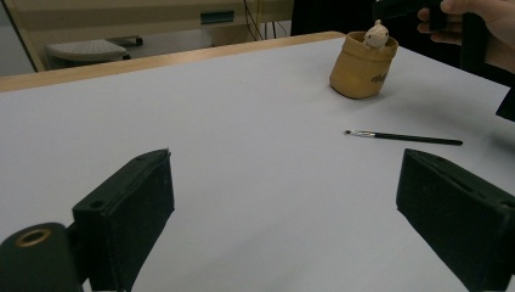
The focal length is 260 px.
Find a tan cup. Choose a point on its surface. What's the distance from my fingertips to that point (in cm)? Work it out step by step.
Where the fingertips would meet: pixel (280, 163), depth ≈ 11.4 cm
Tan cup: pixel (362, 66), depth ≈ 36.0 cm
Forward = object depth − fingertip depth = 36.0 − 11.4 = 24.6 cm
Right of the fingertips ≈ 13.4 cm
Down from the fingertips ≈ -11.6 cm
Distance = √(forward² + right² + down²) = √(24.6² + 13.4² + (-11.6)²) = 30.3 cm
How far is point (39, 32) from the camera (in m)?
1.108
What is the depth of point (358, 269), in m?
0.191
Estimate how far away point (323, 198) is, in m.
0.239
